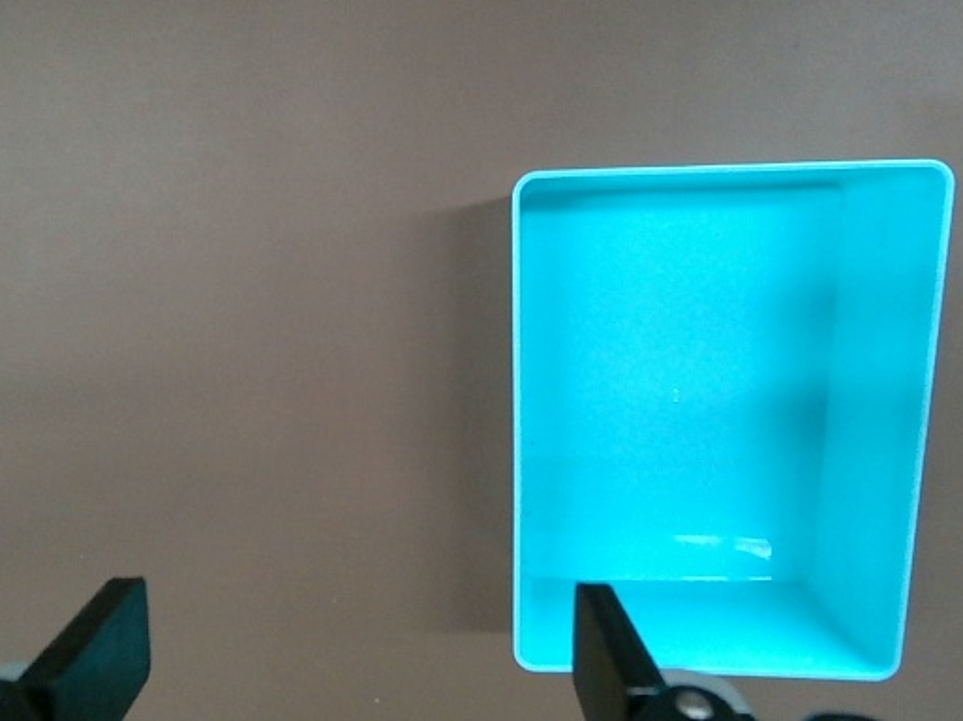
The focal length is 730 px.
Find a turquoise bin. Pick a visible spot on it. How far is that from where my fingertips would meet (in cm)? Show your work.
Where the fingertips would meet: at (367, 599), depth ~ 16.4 cm
Turquoise bin: at (890, 429), depth ~ 44.4 cm
Forward = object depth - fingertip depth = 44.4 - 16.4 = 28.0 cm
Right of the fingertips ~ 30.4 cm
Down from the fingertips ~ -0.2 cm
Straight-line distance = sqrt(forward**2 + right**2 + down**2) = sqrt(28.0**2 + 30.4**2 + (-0.2)**2) = 41.3 cm
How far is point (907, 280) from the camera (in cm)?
42.4
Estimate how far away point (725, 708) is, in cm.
10.4
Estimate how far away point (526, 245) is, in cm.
51.9
